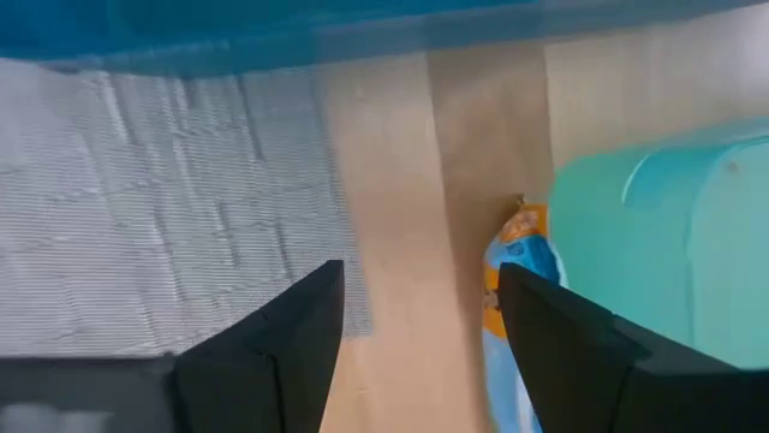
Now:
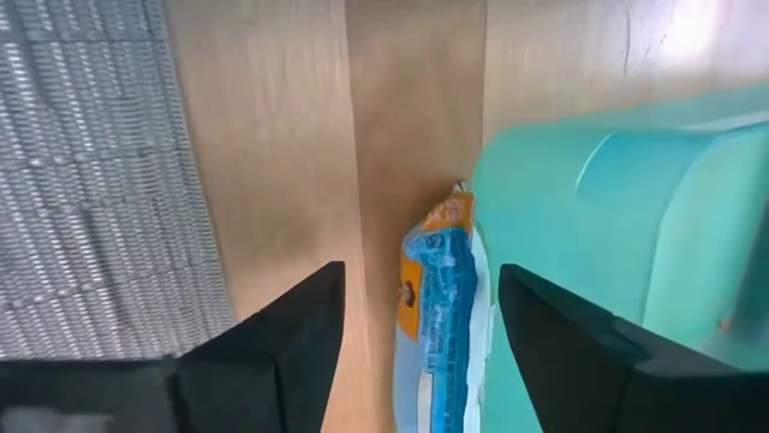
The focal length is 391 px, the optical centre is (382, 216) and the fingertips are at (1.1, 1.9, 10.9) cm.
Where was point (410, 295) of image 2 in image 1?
[497, 301]
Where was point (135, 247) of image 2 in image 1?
[302, 253]
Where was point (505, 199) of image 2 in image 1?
[576, 214]
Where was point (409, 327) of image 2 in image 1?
[498, 331]
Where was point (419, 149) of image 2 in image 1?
[496, 178]
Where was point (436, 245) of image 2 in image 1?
[517, 253]
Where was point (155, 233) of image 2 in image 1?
[317, 241]
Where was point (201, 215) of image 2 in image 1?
[345, 230]
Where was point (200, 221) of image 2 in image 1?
[345, 234]
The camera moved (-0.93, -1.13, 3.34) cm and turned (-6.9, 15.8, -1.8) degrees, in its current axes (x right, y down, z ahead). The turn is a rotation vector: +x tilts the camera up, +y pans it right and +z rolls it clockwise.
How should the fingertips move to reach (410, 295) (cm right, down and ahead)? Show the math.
Match in image 1: (497, 301)
Lens distortion: small
Without the rotation = (497, 301) rotated by (6.9, -15.8, 1.8) degrees = (383, 252)
Shift in y = 252 − 295 = -43 px
Pixels from centre = 252 − 216 = 36 px
Depth = (focal length × move down − pixels from centre × move ahead) / shift = (391 × (-1.13) − 36 × 3.34) / (-43) = (-441.83 − 120.24) / (-43) = -562.07 / (-43) = 13.1 cm
Right of the camera = (x − centre x) × depth / focal length = (410 − 382) × 13.1 / 391 = 0.9 cm
Down from the camera = (y − centre y) × depth / focal length = (295 − 216) × 13.1 / 391 = 2.6 cm
Offset = (right, down, depth) − fingertips = (0.9, 2.6, 13.1) − (1.1, 1.9, 10.9) = (-0.2, 0.7, 2.2) cm
Between the fingers? no
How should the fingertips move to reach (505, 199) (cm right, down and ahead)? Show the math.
Match in image 1: (576, 214)
Lens distortion: small
Without the rotation = (576, 214) rotated by (6.9, -15.8, 1.8) degrees = (457, 173)
Shift in x = 457 − 505 = -48 px
Pixels from centre = 457 − 382 = 75 px
Depth = (focal length × move right − pixels from centre × move ahead) / shift = (391 × (-0.93) − 75 × 3.34) / (-48) = (-363.63 − 250.5) / (-48) = -614.13 / (-48) = 12.8 cm
Right of the camera = (x − centre x) × depth / focal length = (505 − 382) × 12.8 / 391 = 4.0 cm
Down from the camera = (y − centre y) × depth / focal length = (199 − 216) × 12.8 / 391 = -0.6 cm
Offset = (right, down, depth) − fingertips = (4.0, -0.6, 12.8) − (1.1, 1.9, 10.9) = (2.9, -2.5, 1.9) cm
Between the fingers? no
